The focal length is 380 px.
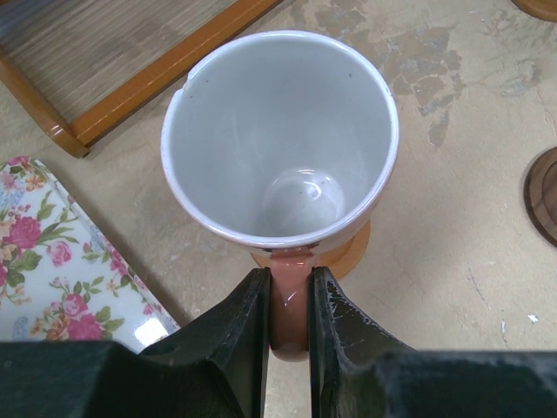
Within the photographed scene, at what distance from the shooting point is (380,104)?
12.8cm

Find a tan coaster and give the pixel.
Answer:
[350,252]

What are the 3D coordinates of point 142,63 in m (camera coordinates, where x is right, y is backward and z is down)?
(-0.114, -0.328, -0.123)

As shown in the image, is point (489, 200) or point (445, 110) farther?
point (445, 110)

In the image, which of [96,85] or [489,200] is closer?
[489,200]

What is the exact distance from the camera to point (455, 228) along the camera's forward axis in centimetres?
26.2

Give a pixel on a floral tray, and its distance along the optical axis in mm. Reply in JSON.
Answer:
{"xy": [16, 245], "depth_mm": 291}

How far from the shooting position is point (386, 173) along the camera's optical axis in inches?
4.59

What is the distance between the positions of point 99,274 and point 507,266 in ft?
0.953

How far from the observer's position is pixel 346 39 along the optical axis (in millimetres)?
321

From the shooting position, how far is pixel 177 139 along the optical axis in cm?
13.6

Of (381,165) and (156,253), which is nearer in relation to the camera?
(381,165)

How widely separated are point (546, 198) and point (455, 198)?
6.4cm

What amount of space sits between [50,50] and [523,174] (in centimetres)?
40.0

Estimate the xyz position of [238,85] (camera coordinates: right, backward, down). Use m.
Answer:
(-0.016, -0.151, -0.049)

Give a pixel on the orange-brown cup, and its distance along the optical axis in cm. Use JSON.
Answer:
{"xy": [281, 140], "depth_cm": 17.7}

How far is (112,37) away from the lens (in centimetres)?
33.9

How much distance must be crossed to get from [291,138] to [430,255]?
0.147 metres

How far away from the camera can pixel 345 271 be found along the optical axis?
255mm

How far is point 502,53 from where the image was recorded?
11.86 inches
